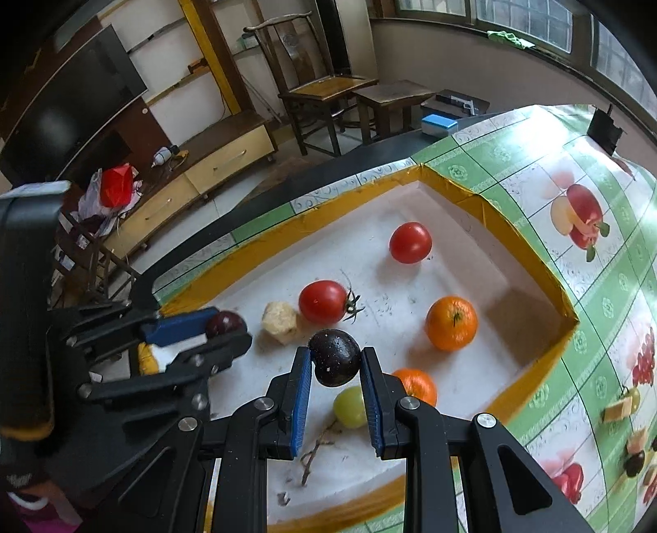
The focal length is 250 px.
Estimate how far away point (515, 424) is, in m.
0.127
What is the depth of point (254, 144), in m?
1.358
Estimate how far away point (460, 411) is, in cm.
14.2
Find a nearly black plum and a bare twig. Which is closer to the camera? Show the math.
Nearly black plum: at (335, 358), depth ≈ 11.3 cm
Bare twig: at (314, 453), depth ≈ 14.5 cm
Compare the depths: 11.3 < 14.5
Closer to the camera: nearly black plum
